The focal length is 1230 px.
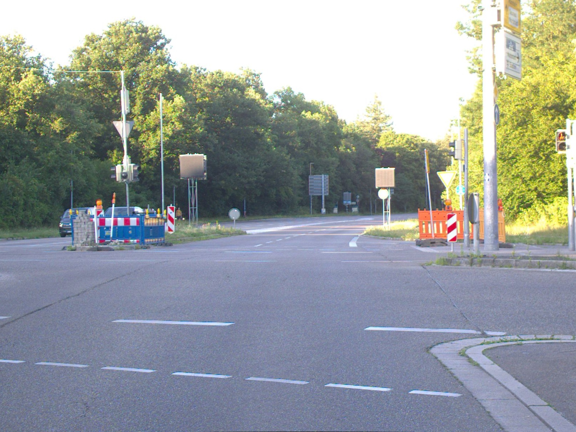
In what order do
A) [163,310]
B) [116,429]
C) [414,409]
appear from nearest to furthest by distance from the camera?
[116,429] → [414,409] → [163,310]

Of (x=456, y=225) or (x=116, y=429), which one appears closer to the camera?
(x=116, y=429)

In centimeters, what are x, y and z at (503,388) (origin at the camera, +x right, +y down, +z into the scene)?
(166, 132, 951)

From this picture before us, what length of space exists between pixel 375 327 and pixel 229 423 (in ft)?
18.2

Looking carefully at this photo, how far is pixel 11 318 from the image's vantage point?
49.6ft

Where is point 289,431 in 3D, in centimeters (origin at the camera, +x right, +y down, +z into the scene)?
(1, 137, 791)

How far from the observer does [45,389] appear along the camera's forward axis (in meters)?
9.58

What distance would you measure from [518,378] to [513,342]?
89.9 inches

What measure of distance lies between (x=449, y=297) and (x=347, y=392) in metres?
7.73

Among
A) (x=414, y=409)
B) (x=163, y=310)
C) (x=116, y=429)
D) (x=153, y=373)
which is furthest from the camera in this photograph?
(x=163, y=310)

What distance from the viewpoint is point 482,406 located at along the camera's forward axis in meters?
8.73

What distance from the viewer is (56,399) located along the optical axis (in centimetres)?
905

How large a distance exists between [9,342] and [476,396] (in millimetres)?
5545

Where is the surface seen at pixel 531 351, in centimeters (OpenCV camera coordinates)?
(232, 129, 1177)

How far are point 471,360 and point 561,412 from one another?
261cm

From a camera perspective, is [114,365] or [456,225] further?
[456,225]

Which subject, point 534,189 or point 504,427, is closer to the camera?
point 504,427

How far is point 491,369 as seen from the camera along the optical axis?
34.4 ft

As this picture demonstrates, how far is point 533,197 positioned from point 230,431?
5448cm

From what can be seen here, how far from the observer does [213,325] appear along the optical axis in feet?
45.7

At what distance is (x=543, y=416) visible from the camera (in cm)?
837

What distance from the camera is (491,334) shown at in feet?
42.4

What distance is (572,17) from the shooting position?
2958 inches
